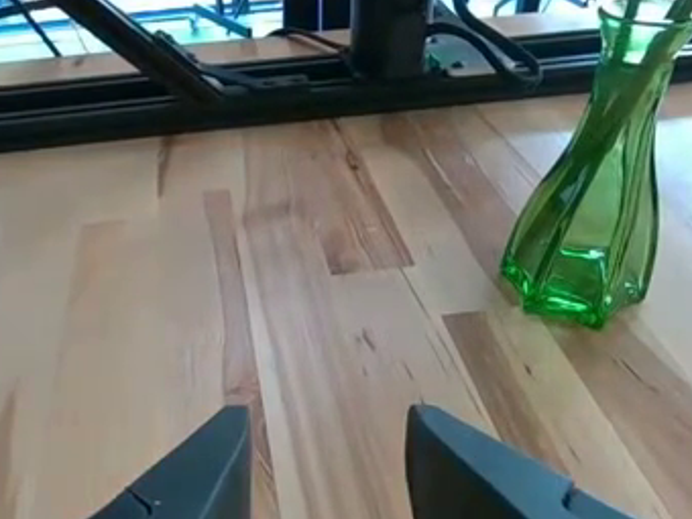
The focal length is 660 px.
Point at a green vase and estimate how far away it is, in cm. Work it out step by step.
Position in the image: (581, 245)
Edge pixels: (565, 318), (639, 9)
Size in the image = sqrt((639 - 565)^2 + (318 - 9)^2) = 318 px
Actual size: about 12.6 cm
Depth = focal length * actual size / size in the image = 660 * 12.6 / 318 = 26.2 cm
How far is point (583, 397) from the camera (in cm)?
26.6
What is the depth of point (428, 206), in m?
0.379
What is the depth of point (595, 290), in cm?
28.7
